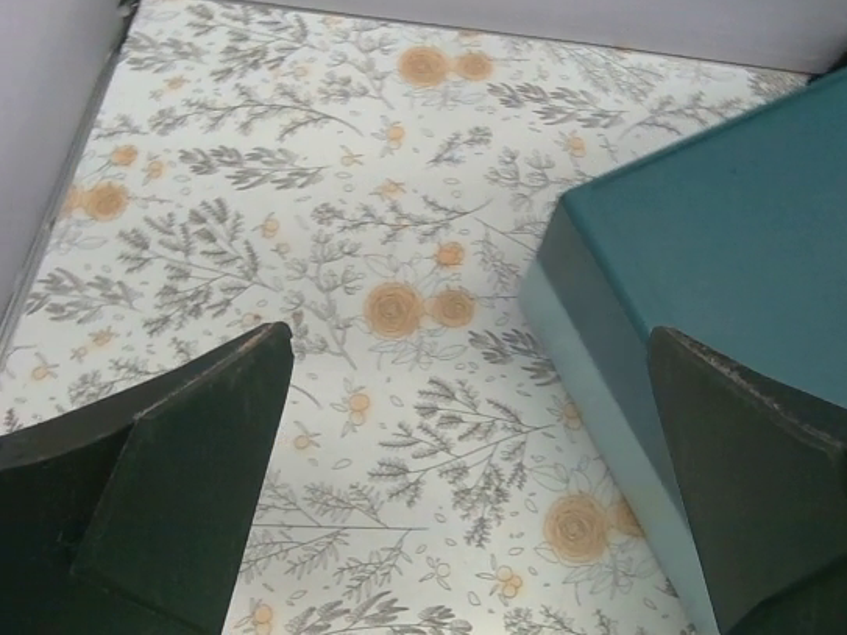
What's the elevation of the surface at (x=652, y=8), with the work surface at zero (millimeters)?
approx. 30 mm
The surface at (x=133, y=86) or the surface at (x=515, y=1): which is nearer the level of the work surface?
the surface at (x=133, y=86)
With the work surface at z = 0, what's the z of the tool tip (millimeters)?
approx. 258 mm
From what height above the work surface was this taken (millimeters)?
approx. 404 mm
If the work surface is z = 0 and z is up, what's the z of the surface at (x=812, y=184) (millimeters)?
approx. 159 mm
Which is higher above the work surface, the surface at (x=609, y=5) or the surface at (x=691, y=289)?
the surface at (x=691, y=289)
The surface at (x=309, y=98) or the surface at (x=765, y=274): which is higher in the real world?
the surface at (x=765, y=274)
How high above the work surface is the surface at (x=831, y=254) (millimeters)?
approx. 159 mm
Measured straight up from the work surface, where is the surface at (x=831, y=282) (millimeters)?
approx. 159 mm
